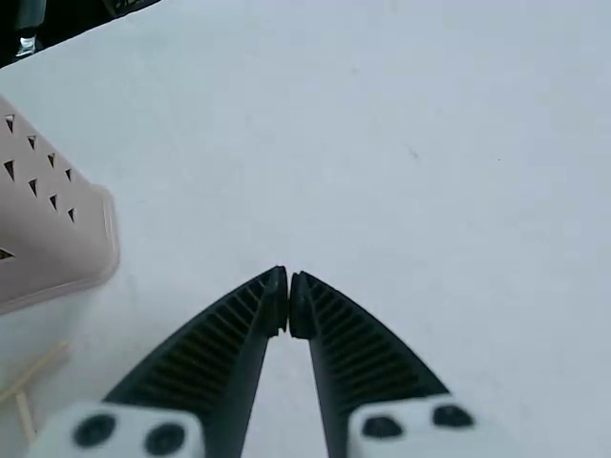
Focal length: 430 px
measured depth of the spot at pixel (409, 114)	30.5 centimetres
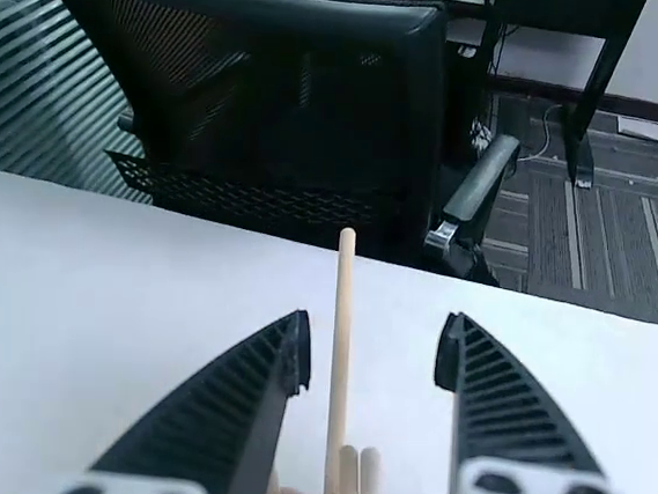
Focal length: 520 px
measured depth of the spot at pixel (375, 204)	59.7 centimetres
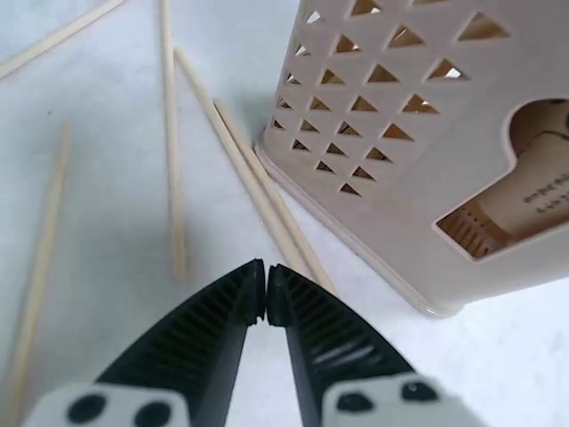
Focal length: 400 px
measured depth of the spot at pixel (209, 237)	20.8 centimetres
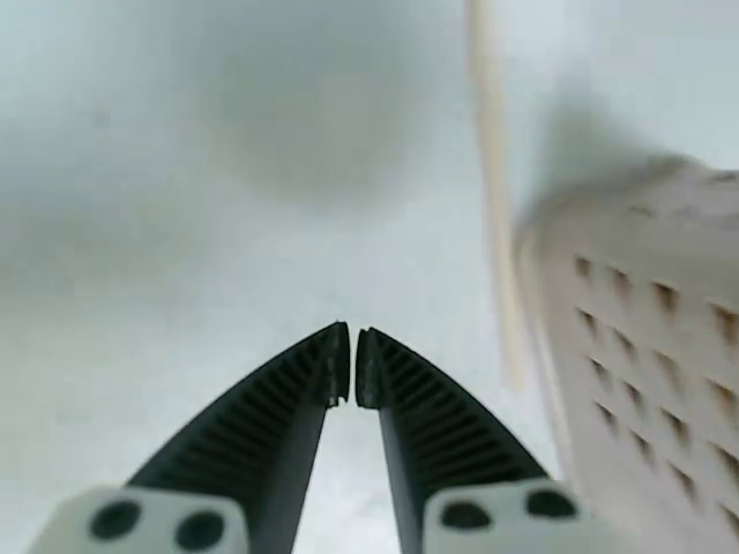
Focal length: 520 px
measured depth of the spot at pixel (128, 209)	16.0 centimetres
